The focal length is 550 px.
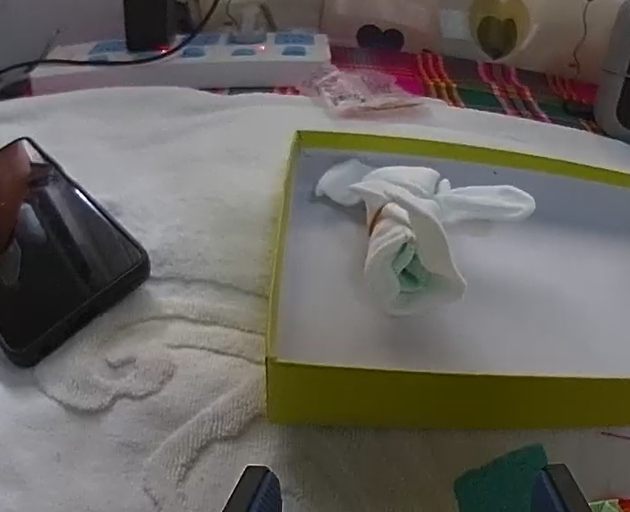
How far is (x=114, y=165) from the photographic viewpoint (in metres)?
0.312

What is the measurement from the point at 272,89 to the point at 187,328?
0.862 ft

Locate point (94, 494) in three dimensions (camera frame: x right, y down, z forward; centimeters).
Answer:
(-7.8, 7.7, 16.5)

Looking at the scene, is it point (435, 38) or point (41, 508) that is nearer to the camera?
point (41, 508)

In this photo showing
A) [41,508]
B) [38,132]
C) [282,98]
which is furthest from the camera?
[282,98]

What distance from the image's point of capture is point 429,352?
0.212 m

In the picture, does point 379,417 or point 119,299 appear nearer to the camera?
point 379,417

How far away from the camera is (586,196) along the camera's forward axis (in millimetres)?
285

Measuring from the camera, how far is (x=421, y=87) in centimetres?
45.8

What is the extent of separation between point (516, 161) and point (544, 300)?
8.3 cm

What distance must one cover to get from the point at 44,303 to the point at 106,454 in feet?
0.245

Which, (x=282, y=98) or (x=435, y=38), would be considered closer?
(x=282, y=98)

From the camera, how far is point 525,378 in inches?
6.41

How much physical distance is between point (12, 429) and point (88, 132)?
22.2 cm

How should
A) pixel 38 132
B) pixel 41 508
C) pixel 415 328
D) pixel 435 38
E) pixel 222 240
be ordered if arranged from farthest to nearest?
1. pixel 435 38
2. pixel 38 132
3. pixel 222 240
4. pixel 415 328
5. pixel 41 508

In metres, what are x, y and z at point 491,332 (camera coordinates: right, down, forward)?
(0.074, 0.032, 0.222)

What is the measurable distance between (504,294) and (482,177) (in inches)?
2.93

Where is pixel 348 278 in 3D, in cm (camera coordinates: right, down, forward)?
(1.5, 1.0, 24.2)

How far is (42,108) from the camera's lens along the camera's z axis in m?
0.362

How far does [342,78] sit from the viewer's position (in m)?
0.395

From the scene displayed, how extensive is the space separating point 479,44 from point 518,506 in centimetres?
49.9

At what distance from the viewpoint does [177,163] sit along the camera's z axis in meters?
0.308

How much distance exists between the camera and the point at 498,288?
0.799 ft
